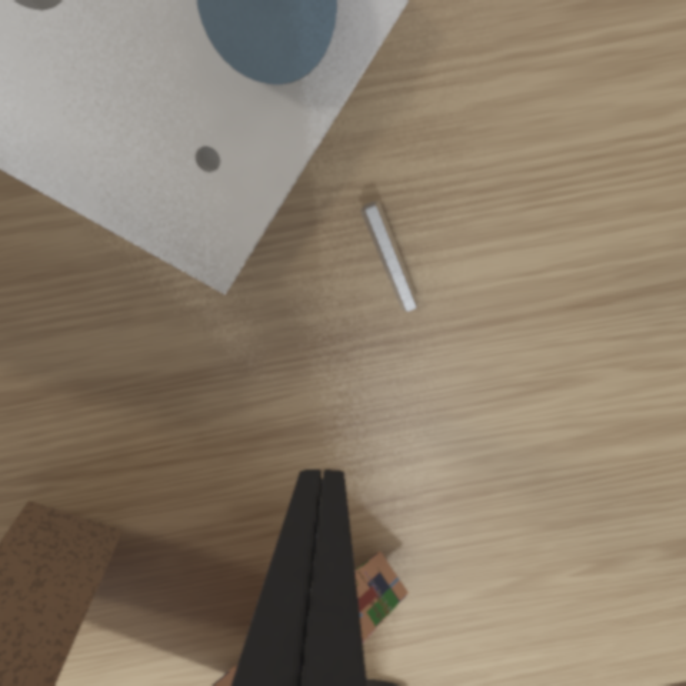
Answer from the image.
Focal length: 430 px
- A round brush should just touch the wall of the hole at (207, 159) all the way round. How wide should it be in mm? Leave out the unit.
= 7
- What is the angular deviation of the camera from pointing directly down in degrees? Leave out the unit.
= 31
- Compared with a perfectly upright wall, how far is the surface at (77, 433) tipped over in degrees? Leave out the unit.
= 90
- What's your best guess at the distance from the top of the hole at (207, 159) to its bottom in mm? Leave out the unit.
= 6
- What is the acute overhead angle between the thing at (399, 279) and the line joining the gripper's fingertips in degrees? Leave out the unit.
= 66
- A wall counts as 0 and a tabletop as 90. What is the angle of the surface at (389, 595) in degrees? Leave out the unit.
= 0
